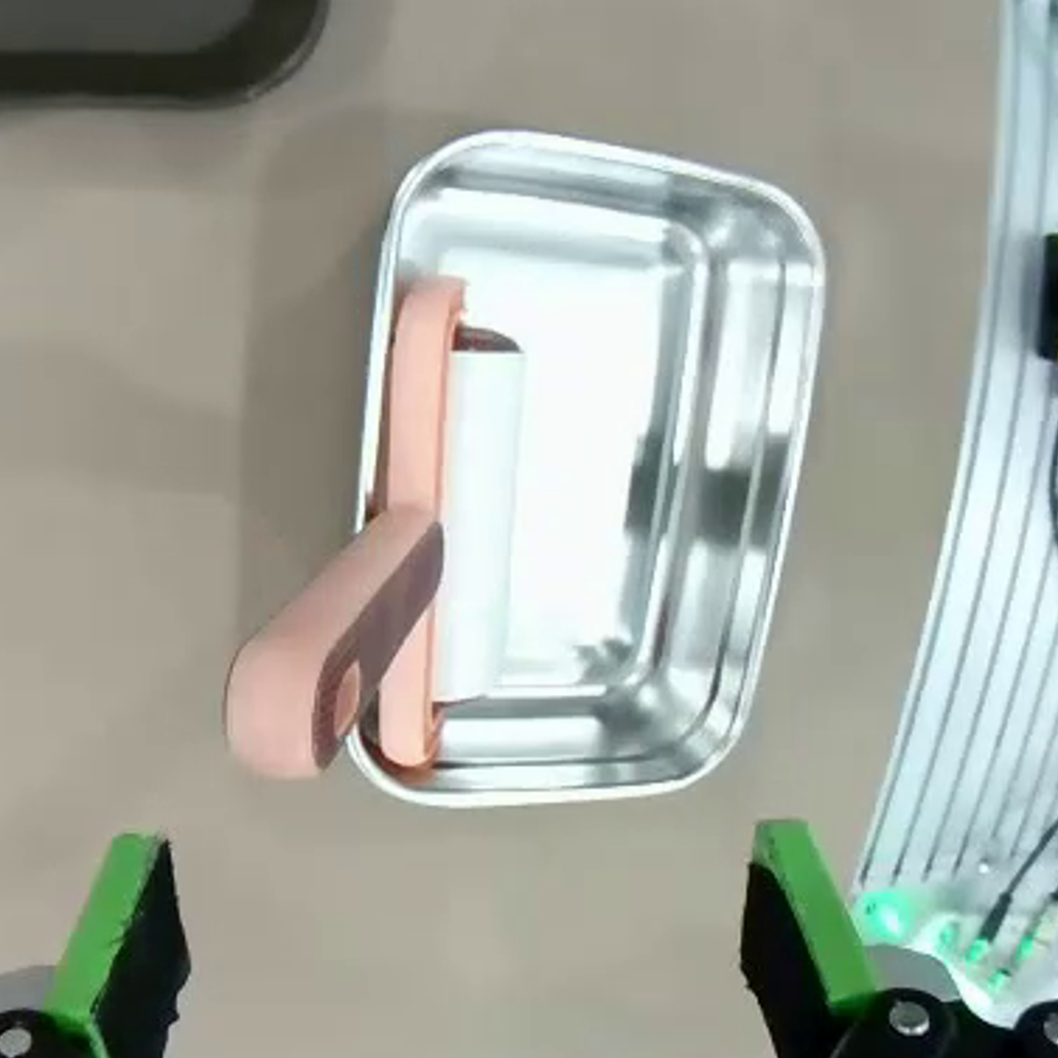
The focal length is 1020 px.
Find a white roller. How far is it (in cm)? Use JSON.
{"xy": [484, 413], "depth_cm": 26.7}
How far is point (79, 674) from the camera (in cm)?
30.7
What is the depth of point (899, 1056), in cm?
9.3
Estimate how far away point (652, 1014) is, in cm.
41.3
